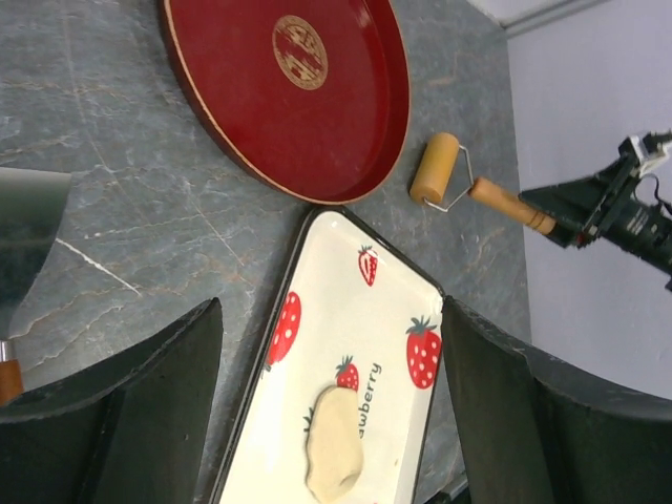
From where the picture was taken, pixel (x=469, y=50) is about 28.3 in away.
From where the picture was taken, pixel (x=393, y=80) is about 21.2 in away.
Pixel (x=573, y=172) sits 31.2 in from the camera.
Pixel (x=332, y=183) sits 18.2 in from the camera.
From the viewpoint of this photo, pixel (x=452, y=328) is 5.3 in away.
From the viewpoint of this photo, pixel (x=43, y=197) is 10.9 in away.
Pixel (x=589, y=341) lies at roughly 31.3 in from the camera.
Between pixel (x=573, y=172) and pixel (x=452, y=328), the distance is 30.7 in.
